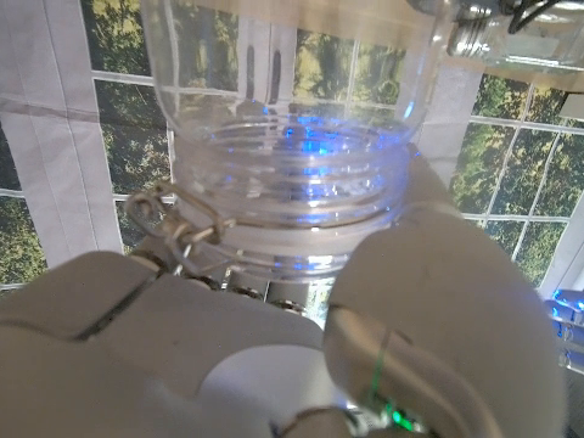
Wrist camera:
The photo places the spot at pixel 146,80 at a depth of 45.9 centimetres.
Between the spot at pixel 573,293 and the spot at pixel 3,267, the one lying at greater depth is the spot at pixel 3,267.
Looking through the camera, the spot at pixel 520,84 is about 57.9 centimetres away.
